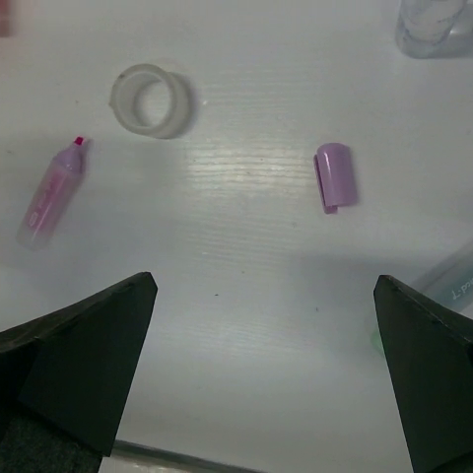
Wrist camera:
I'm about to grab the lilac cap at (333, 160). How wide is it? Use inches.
Probably around 1 inch.
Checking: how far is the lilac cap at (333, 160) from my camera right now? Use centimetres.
It's 25 centimetres away.
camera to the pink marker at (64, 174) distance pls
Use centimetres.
Its depth is about 30 centimetres.
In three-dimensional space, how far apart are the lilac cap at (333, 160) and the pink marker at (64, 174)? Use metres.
approx 0.21 metres
